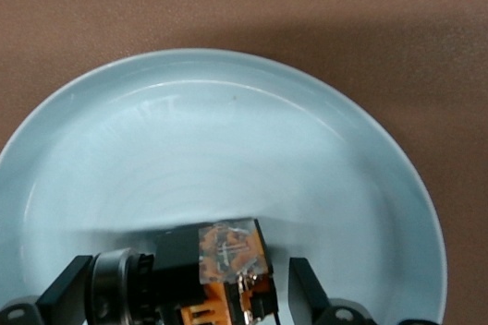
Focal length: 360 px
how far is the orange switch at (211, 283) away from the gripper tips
It's 4.6 centimeters.
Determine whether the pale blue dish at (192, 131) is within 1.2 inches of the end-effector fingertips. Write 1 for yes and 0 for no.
0
